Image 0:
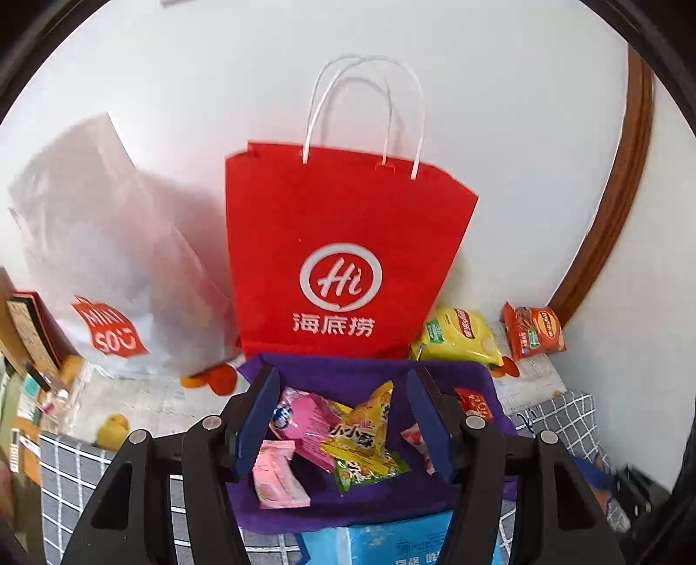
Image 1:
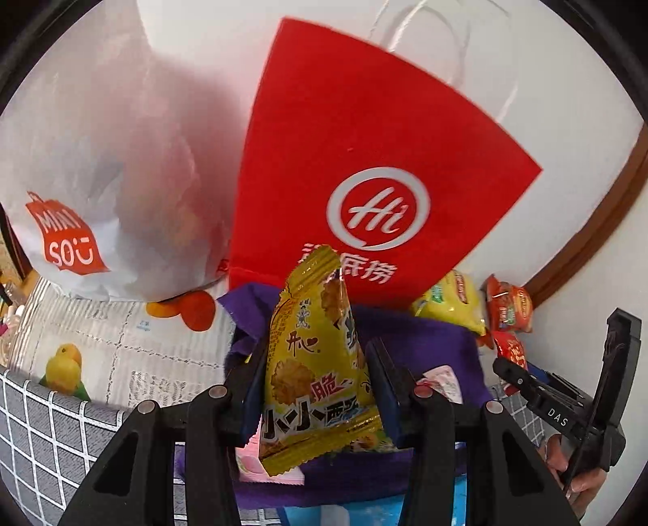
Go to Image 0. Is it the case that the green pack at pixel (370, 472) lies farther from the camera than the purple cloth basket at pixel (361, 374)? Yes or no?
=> No.
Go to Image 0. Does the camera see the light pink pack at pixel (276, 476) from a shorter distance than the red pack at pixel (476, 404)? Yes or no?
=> Yes.
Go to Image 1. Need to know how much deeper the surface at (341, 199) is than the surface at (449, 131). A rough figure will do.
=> 5 cm.
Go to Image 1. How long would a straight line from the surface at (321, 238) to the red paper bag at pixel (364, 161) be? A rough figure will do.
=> 8 cm.
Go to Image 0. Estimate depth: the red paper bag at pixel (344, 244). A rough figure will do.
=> 24 cm.
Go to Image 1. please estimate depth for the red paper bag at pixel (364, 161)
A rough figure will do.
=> 15 cm.
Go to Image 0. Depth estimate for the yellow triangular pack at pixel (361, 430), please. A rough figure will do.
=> 22 cm.
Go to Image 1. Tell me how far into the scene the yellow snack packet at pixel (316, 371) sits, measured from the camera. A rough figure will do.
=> 9 cm.
